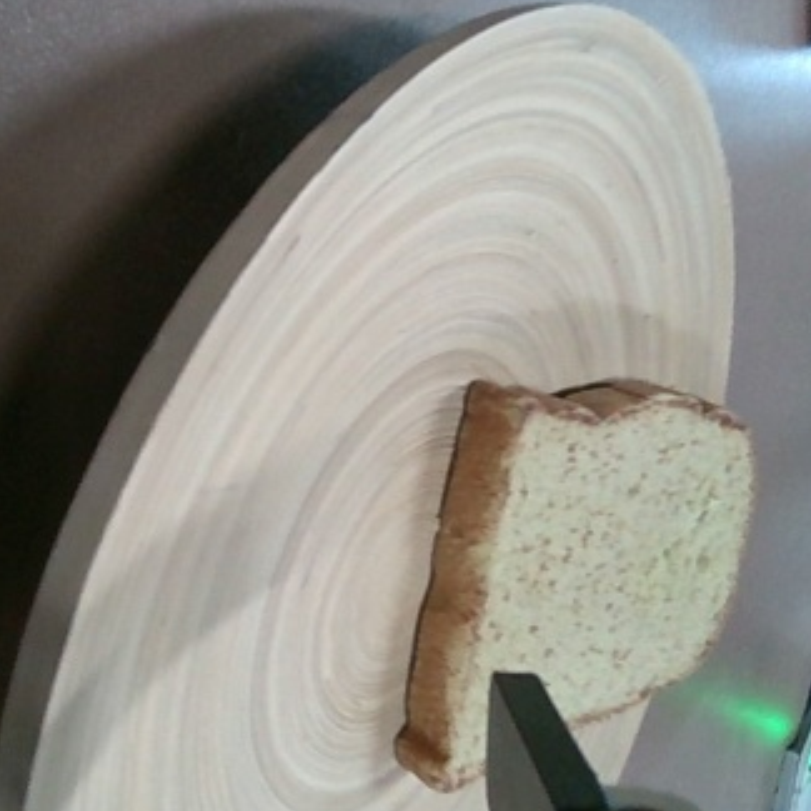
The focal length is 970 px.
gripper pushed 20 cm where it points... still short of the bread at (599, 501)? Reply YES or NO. NO
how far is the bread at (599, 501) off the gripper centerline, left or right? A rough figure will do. Roughly 11 cm right.
